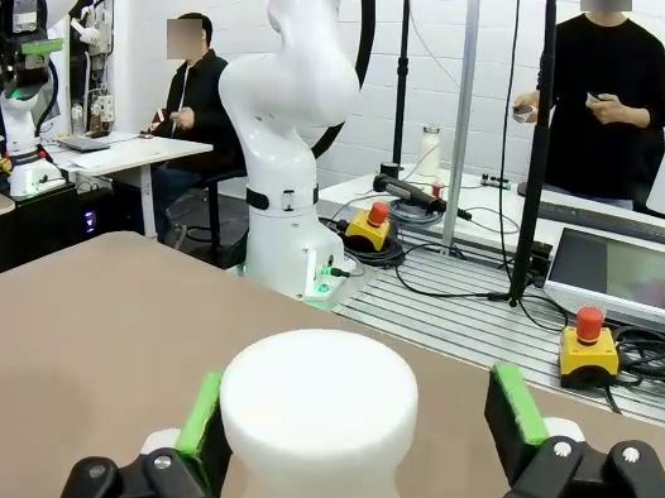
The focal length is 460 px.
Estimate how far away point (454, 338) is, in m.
0.68
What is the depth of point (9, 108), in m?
1.14
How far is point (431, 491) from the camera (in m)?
0.27
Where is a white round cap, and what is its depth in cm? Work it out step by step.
Pixel: (319, 403)
Endpoints: (221, 405), (416, 405)
Apparent span = 416 − 221 = 195 px
True span ≈ 4.8 cm
Distance from the camera = focal length × true span / apparent span = 460 × 4.8 / 195 = 11.3 cm
